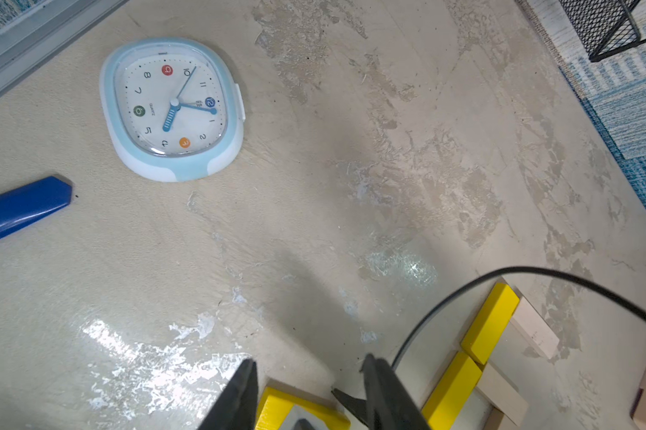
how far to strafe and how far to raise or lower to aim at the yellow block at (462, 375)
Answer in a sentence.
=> Along its own axes, the gripper should go toward the yellow block at (462, 375) by 16.2 cm right and 21.3 cm down.
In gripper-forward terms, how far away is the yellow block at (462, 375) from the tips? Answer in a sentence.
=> The forward offset of the yellow block at (462, 375) from the gripper's fingertips along the gripper's pointing direction is 14.9 cm.
